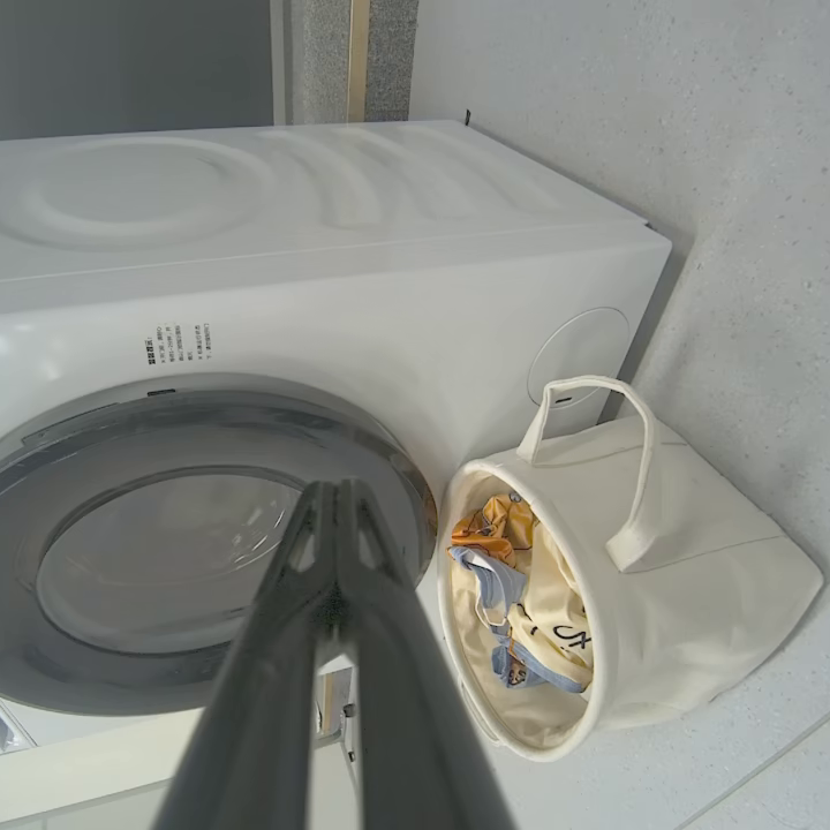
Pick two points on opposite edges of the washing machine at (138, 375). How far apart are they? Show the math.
True size: about 66.3 cm
Edge pixels: (121, 135), (163, 713)
Size in the image = sqrt((163 - 121)^2 + (713 - 135)^2) = 580 px
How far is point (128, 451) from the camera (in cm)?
42.7
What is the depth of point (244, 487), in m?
0.56
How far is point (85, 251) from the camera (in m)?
0.43
